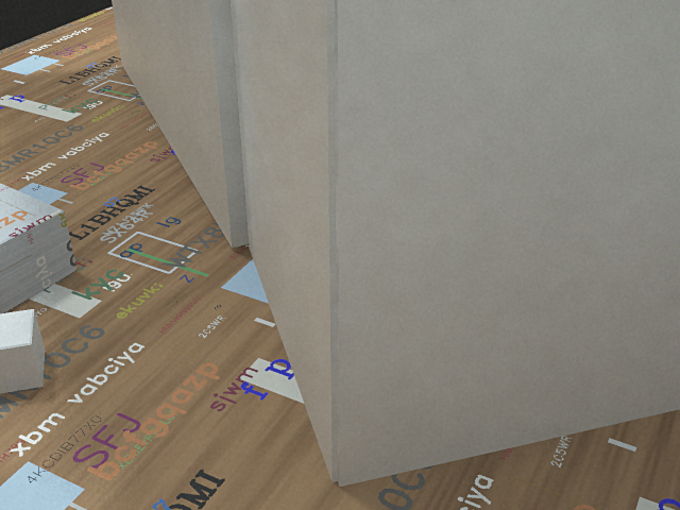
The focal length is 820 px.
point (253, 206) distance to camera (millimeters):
488
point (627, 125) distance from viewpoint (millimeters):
308
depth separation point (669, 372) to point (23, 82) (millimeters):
386
